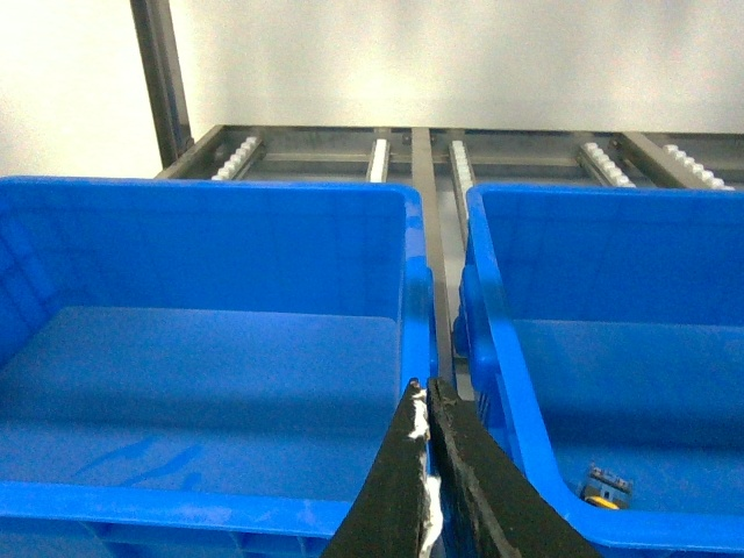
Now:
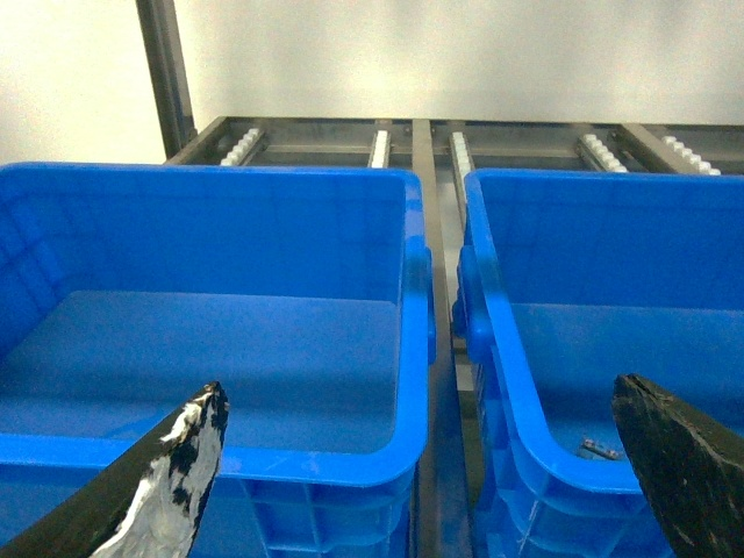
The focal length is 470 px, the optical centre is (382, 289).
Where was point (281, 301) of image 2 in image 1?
[278, 318]
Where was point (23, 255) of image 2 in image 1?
[12, 271]
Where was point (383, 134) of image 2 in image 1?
[382, 143]
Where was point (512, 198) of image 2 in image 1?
[515, 213]
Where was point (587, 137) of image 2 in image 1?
[588, 146]
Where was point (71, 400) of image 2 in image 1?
[60, 423]
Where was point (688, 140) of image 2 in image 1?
[690, 148]
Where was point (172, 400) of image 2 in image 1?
[164, 423]
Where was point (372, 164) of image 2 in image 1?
[371, 173]
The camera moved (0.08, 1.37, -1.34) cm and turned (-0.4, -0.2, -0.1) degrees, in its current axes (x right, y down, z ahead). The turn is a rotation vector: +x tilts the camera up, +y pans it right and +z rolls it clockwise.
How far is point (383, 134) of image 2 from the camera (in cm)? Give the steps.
Match in image 1: (382, 143)
Lens distortion: small
Corrected for the turn = (382, 143) rotated by (0.4, 0.2, 0.1) degrees = (384, 139)
Shift in y = 139 − 134 = 5 px, too small to triangulate
Depth ≈ 102.9 cm
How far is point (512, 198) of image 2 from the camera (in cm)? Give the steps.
Match in image 1: (515, 213)
Lens distortion: small
Corrected for the turn = (515, 213) rotated by (0.4, 0.2, 0.1) degrees = (517, 210)
Shift in y = 210 − 198 = 12 px
Pixels from centre = 210 − 289 = -79 px
Depth = (focal length × move down − pixels from centre × move ahead) / shift = (470 × 1.37 − (-79) × (-1.34)) / 12 = (643.9 − 105.86) / 12 = 538.04 / 12 = 44.8 cm
